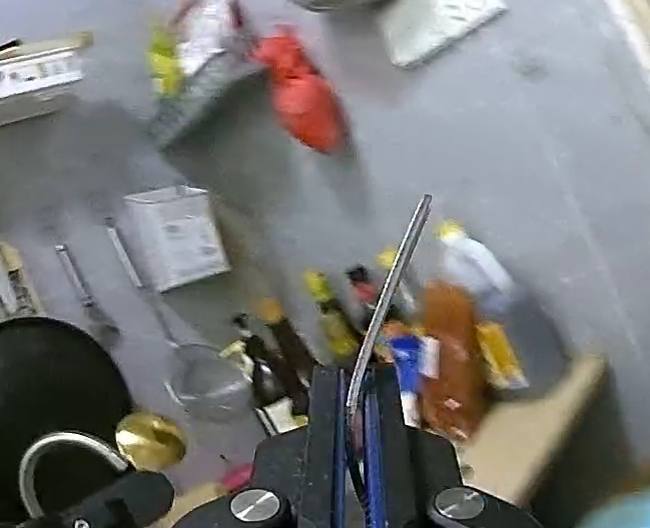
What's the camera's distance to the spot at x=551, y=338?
About 0.755 meters from the camera.
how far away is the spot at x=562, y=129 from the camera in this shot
Around 0.693 meters.
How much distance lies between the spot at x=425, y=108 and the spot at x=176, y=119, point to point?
Looks like 0.420 meters.
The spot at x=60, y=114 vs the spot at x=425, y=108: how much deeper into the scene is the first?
Approximately 0.139 meters.
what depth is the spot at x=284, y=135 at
That's 0.990 meters.
